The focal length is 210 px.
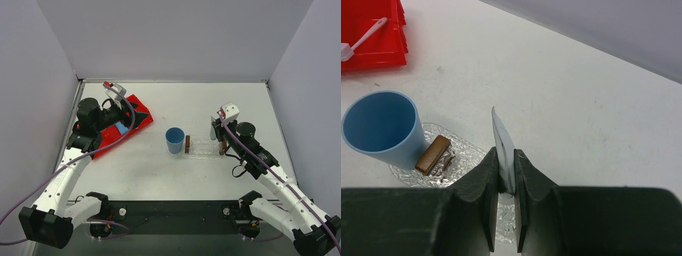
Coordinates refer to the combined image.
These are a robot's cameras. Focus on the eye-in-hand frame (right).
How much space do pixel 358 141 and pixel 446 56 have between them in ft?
0.931

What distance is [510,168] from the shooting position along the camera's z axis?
0.377 ft

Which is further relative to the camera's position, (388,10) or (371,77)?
(388,10)

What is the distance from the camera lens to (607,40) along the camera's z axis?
0.566 metres

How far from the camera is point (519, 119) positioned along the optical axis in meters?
0.431

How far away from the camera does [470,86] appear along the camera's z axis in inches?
17.74

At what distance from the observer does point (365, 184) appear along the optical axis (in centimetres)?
34.2

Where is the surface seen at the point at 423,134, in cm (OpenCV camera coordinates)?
(-12.9, 1.0, 30.9)

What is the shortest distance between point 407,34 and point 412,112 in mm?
304

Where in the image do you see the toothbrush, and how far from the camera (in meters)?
(365, 36), 0.427 meters

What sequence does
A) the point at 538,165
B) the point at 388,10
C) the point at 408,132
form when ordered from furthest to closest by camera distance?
the point at 388,10 > the point at 538,165 > the point at 408,132

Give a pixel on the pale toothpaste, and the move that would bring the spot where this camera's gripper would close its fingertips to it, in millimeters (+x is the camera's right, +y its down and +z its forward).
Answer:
(502, 144), offset (-2, -9, -29)

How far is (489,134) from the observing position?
408mm

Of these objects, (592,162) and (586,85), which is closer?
(592,162)

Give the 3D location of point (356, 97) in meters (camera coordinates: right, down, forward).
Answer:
(-0.302, -0.058, 0.406)

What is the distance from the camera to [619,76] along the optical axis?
51.7 centimetres

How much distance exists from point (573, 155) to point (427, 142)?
27.5cm

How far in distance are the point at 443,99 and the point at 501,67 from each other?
15.1 centimetres

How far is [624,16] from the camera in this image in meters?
0.499
